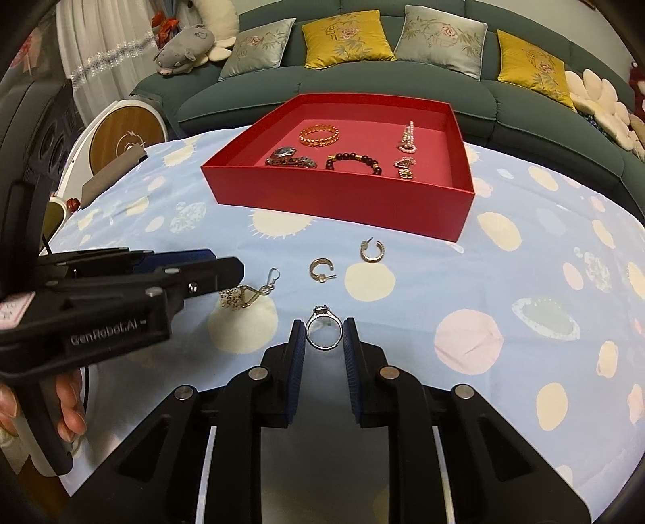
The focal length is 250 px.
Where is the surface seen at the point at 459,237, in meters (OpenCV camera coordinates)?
(0.112, -0.020, 0.180)

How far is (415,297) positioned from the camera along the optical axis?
15.5 centimetres

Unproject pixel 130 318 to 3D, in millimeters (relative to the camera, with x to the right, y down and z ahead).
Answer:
(-62, 18, 61)

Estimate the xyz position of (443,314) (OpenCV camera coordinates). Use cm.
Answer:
(7.8, 3.4, 14.4)

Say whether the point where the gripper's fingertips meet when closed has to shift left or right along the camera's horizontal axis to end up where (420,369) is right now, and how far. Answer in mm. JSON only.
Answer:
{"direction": "right", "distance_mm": 55}

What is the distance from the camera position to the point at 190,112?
0.925m

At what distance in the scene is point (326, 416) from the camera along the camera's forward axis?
116 millimetres

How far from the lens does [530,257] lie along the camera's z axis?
157 millimetres

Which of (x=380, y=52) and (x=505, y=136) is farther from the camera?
(x=380, y=52)

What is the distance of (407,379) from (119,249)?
0.605 ft

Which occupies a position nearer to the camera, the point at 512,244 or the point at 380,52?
the point at 512,244

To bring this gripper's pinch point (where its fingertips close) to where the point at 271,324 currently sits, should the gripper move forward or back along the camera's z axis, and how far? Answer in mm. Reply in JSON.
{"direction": "forward", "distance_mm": 27}

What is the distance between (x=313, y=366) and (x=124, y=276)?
110 millimetres

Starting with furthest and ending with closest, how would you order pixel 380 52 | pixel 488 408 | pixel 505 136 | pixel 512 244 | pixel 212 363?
pixel 380 52 > pixel 505 136 > pixel 512 244 > pixel 212 363 > pixel 488 408

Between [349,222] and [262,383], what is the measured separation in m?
0.155

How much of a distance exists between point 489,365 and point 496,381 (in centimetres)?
1.2

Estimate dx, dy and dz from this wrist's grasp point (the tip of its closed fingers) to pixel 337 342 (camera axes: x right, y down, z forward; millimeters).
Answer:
(8, 12, 14)

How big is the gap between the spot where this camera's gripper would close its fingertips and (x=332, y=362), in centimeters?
2.4

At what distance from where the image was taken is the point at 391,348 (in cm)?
13.6

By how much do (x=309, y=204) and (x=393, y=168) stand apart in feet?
0.376

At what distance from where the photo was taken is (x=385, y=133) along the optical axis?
310 mm

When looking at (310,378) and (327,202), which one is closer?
(310,378)

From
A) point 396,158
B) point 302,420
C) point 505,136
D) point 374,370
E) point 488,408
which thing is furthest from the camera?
point 505,136

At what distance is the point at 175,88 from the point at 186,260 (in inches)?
54.28

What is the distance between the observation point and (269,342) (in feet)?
0.487

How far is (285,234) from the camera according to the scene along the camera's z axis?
0.205 meters

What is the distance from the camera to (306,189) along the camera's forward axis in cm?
19.2
